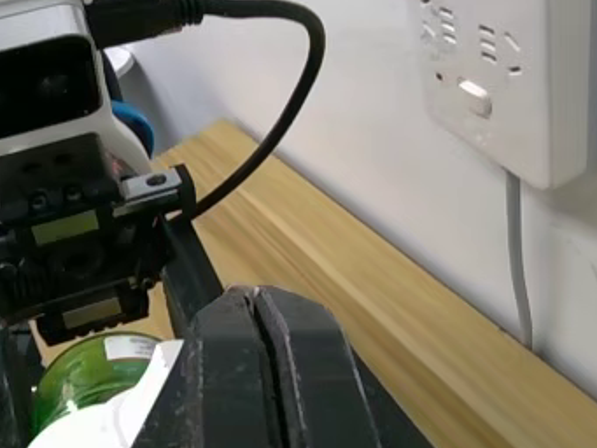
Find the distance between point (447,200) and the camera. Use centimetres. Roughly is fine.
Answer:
45
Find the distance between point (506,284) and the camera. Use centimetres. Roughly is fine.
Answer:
45
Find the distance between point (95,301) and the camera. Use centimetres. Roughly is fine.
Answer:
21
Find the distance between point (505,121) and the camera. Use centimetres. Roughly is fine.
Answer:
30
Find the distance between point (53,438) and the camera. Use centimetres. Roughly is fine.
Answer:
11
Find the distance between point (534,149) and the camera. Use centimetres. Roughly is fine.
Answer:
30
